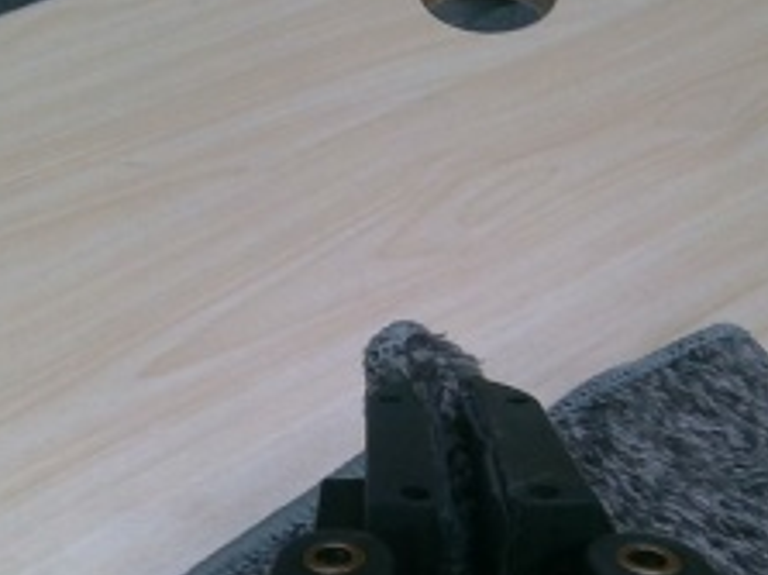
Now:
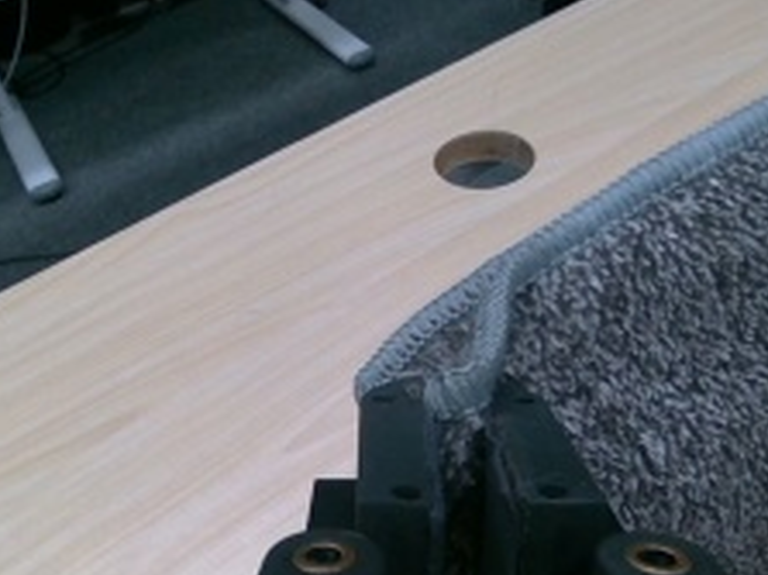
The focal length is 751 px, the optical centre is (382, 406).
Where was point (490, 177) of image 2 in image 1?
[492, 21]
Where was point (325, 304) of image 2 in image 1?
[236, 167]
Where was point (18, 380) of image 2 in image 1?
out of view
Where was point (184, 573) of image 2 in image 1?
out of view
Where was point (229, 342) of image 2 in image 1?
[95, 204]
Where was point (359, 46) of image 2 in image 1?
out of view
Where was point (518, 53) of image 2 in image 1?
out of view
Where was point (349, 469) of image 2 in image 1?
[225, 415]
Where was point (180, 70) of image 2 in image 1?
out of view
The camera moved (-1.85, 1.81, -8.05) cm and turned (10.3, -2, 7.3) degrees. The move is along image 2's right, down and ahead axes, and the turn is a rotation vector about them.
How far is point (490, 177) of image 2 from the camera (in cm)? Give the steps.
Same point in image 1: (492, 21)
Lens distortion: small
With the camera's turn undone = (492, 21) rotated by (-10.3, 2, -7.3) degrees = (472, 166)
Parallax in x = 472 - 490 = -18 px
Pixels from centre = 472 - 382 = 90 px
Depth = (focal length * move right - pixels from centre * move ahead) / parallax = (751 * (-1.85) - 90 * (-8.05)) / (-18) = (-1389.35 - (-724.5)) / (-18) = -664.85 / (-18) = 36.9 cm
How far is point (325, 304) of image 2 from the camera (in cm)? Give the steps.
Same point in image 1: (236, 167)
Lens distortion: small
With the camera's turn undone = (236, 167) rotated by (-10.3, 2, -7.3) degrees = (248, 327)
Parallax in x = 248 - 325 = -77 px
Pixels from centre = 248 - 382 = -134 px
Depth = (focal length * move right - pixels from centre * move ahead) / parallax = (751 * (-1.85) - (-134) * (-8.05)) / (-77) = (-1389.35 - 1078.7) / (-77) = -2468.05 / (-77) = 32.1 cm
